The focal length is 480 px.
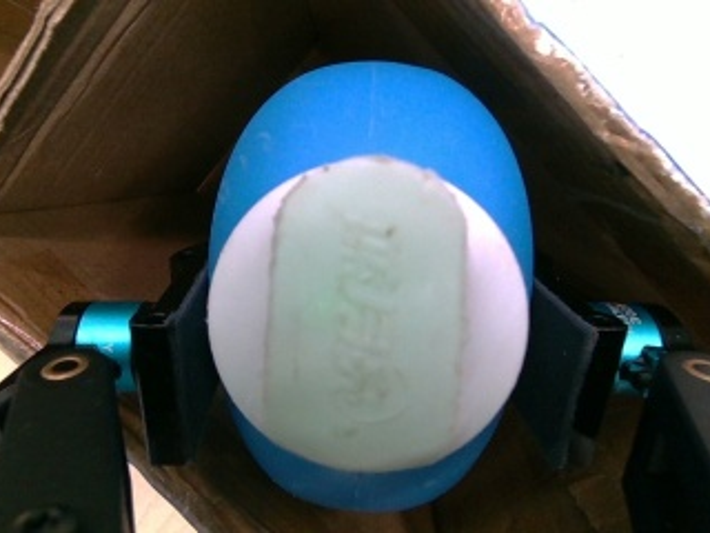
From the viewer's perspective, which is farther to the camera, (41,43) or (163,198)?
(163,198)

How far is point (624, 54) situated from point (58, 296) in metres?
0.242

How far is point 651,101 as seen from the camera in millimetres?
225

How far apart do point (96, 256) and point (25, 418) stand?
0.073m

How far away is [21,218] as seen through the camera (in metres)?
0.104

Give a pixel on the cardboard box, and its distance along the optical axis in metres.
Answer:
[98, 143], 0.114 metres

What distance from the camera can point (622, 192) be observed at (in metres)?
0.080

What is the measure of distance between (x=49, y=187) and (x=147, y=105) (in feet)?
0.108

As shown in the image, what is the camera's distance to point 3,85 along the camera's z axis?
0.073 meters

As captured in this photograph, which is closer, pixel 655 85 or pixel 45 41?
pixel 45 41

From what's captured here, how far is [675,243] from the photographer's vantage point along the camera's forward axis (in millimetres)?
78

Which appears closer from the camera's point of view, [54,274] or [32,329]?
[32,329]

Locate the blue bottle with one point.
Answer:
(376,123)

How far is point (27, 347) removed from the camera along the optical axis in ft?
0.234

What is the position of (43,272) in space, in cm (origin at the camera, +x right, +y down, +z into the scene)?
(-6.8, 0.1, 9.9)

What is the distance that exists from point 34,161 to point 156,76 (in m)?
0.037

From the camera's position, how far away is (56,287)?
0.099 metres

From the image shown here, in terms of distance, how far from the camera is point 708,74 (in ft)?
0.731

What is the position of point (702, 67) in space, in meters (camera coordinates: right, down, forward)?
(0.151, -0.087, 0.222)
